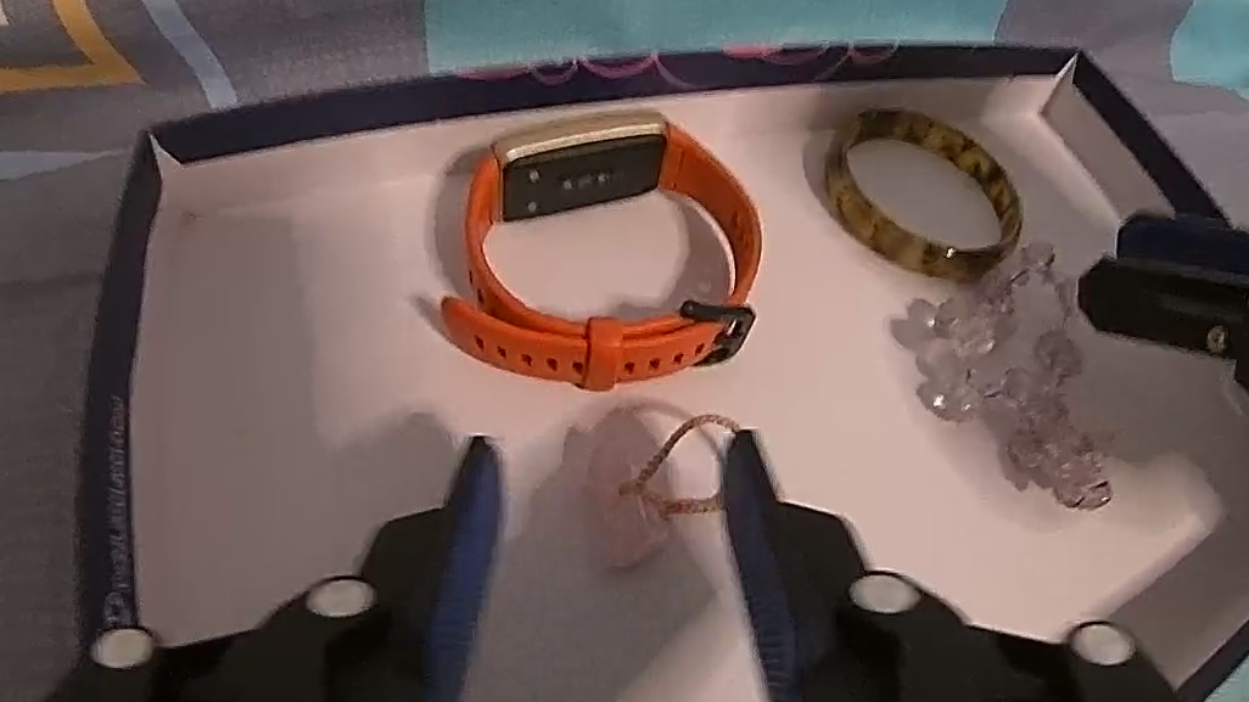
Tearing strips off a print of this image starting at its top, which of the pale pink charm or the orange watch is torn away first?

the orange watch

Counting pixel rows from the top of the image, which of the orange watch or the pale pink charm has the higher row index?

the pale pink charm

